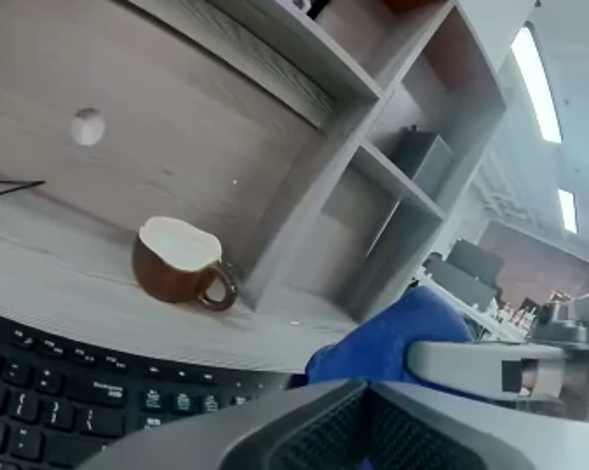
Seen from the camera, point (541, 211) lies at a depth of 331.4 centimetres.
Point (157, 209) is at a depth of 40.2 centimetres.
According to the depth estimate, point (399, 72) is 30.1 centimetres from the camera.
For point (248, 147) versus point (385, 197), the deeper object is point (385, 197).
